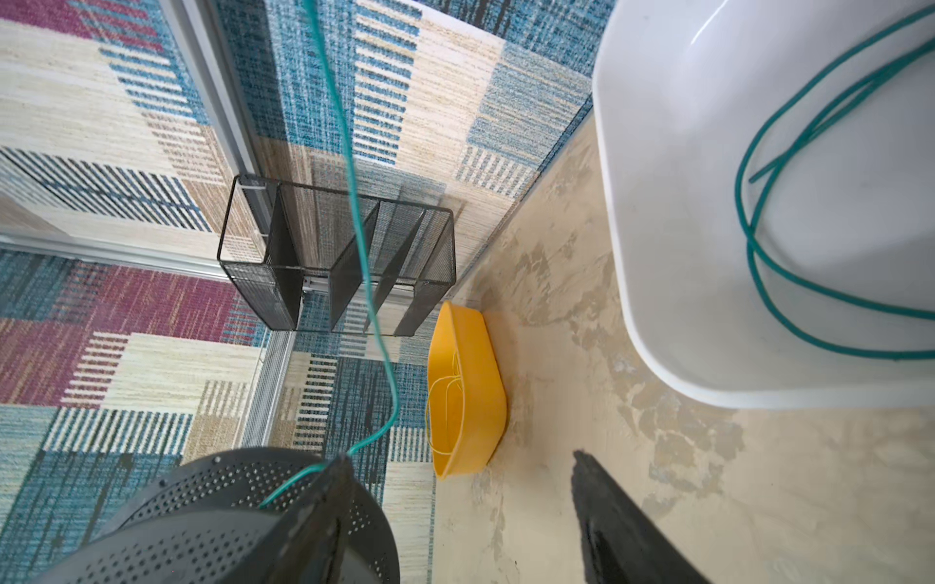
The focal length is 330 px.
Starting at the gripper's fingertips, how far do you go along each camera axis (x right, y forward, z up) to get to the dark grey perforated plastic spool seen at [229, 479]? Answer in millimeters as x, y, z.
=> (-149, 116, -65)
